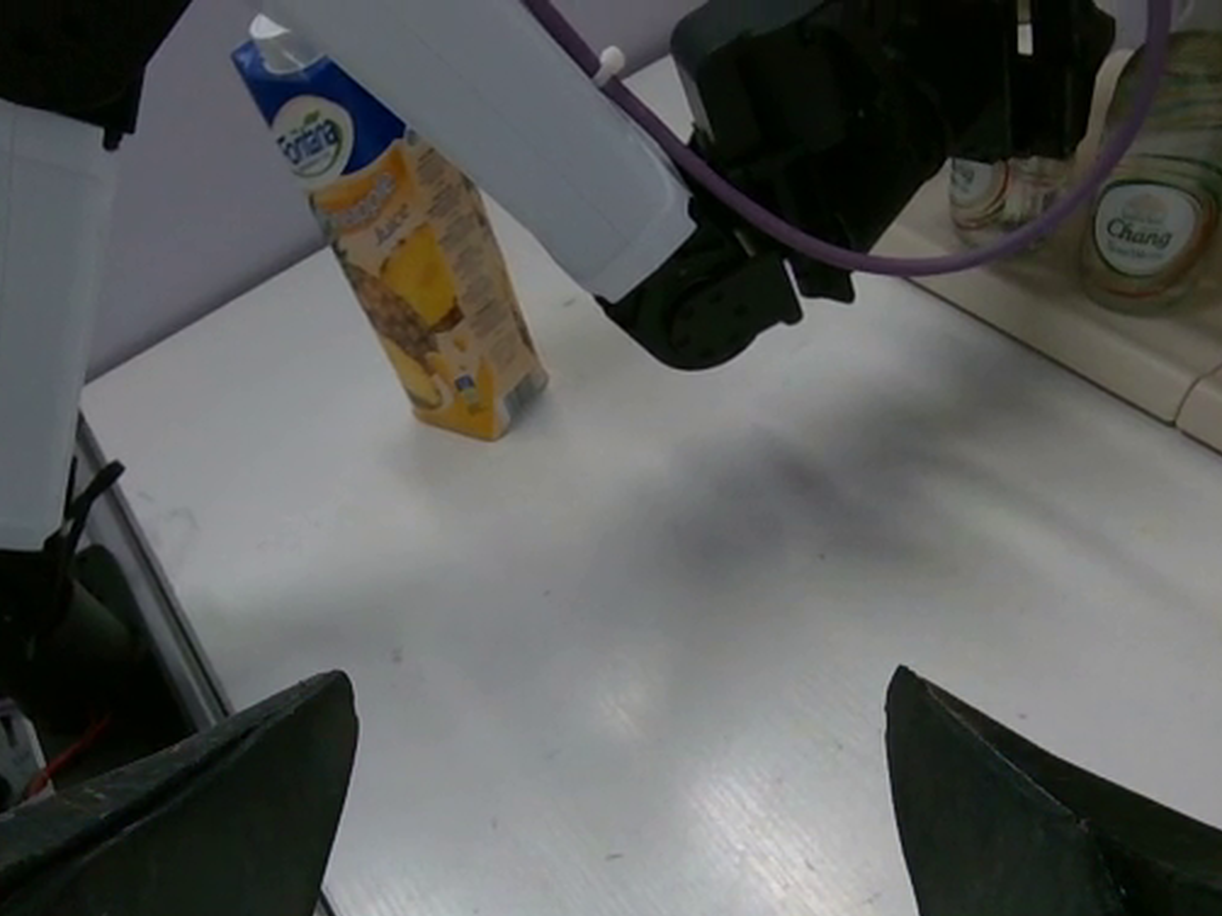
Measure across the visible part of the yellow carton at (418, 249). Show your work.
Physical span ≈ 21.6 cm
Opposite edges: (320, 60), (509, 424)
Span in pixels = √((509 − 320)² + (424 − 60)²) = 410 px
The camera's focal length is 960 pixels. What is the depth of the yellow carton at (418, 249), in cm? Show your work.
Distance = focal length × physical span / span in pixels = 960 × 21.6 / 410 = 50.6 cm
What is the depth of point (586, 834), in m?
0.416
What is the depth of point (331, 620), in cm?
51.7
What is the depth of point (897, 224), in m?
0.579
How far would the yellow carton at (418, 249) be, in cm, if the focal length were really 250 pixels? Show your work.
Distance = focal length × physical span / span in pixels = 250 × 21.6 / 410 = 13.2 cm
